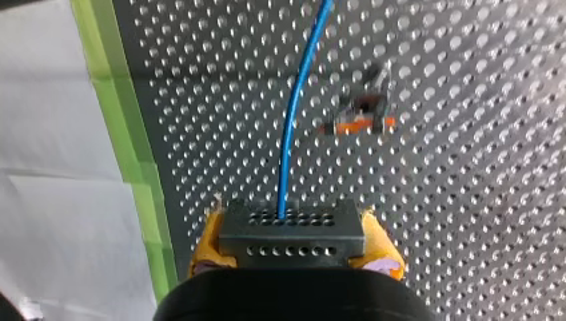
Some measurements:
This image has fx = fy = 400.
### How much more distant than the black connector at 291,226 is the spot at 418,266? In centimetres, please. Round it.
About 30cm

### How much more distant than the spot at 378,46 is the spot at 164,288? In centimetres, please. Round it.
About 19cm

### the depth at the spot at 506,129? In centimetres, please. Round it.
About 34cm

